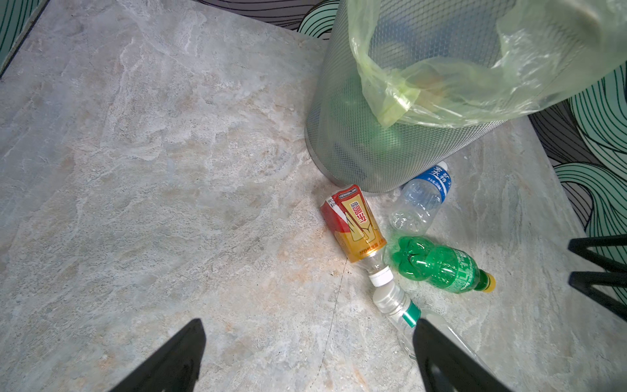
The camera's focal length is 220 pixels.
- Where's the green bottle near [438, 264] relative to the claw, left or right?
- Right.
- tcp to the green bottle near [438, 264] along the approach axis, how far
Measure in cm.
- Roughly 17.6 centimetres.
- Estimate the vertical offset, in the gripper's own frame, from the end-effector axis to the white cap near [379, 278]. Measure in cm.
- Down: 13.0 centimetres.
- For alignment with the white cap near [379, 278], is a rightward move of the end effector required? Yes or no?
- Yes.
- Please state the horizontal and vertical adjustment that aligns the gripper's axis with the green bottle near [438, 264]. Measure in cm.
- Right: 18.6 centimetres; down: 12.5 centimetres.
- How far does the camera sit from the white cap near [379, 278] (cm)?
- Roughly 29.4 centimetres.
